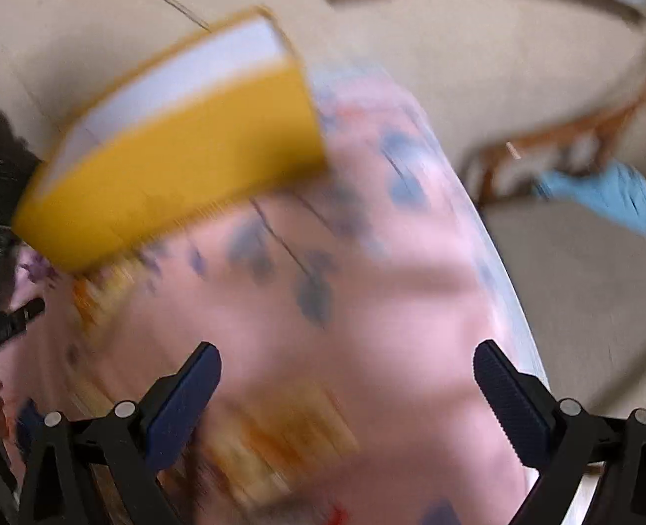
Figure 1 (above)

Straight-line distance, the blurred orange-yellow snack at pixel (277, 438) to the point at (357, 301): 4.0 inches.
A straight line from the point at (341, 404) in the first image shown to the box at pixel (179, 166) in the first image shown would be 8.3 inches long.
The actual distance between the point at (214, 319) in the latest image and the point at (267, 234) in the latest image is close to 3.0 inches.
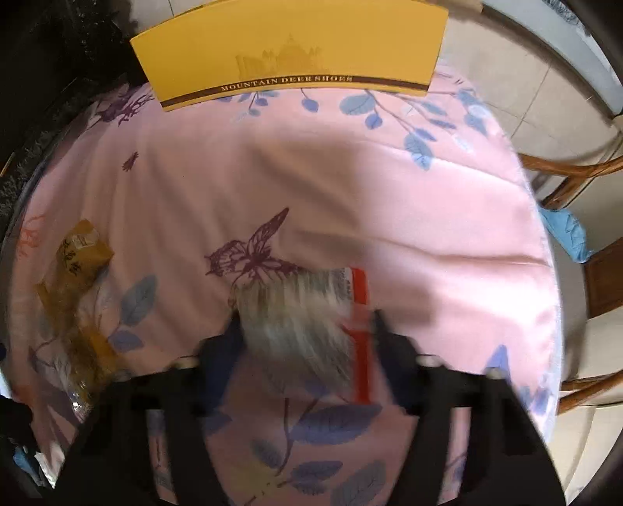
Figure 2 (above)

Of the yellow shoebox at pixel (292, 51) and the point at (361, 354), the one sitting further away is the yellow shoebox at pixel (292, 51).
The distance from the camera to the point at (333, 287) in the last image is 4.6 inches.
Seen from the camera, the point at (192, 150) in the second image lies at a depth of 6.8 inches.
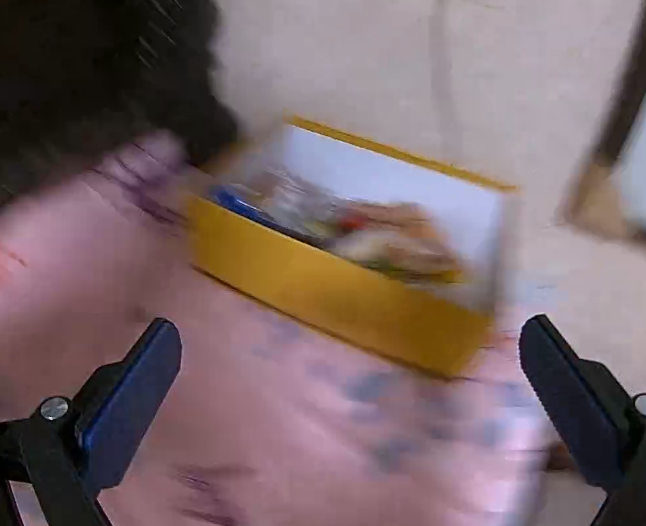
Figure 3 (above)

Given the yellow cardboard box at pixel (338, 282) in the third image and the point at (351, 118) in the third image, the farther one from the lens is the point at (351, 118) in the third image.
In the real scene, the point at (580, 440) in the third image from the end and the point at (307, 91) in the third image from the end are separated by 9.5 inches, point to point.
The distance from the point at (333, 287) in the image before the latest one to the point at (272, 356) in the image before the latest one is 1.8 inches.
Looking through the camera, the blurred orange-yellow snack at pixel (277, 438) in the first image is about 6.4 inches away.
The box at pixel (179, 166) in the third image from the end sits 8.7 inches from the camera.
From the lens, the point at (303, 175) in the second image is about 6.0 inches away.
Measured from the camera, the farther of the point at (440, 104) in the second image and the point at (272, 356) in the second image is the point at (440, 104) in the second image.
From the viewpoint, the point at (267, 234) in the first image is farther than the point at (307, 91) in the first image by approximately 1.4 inches.
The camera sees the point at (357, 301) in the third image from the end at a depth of 7.7 inches.
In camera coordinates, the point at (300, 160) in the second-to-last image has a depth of 6.2 inches.
